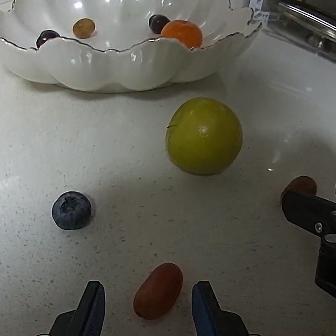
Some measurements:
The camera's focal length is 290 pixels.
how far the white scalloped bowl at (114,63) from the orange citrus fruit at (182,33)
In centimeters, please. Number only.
13.1
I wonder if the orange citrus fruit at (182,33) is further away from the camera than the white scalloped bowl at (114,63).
Yes
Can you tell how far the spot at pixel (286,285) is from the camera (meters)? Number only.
0.140
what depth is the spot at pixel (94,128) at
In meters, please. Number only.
0.212
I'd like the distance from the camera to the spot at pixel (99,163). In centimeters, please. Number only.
18.6
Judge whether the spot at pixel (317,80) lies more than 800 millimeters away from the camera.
No
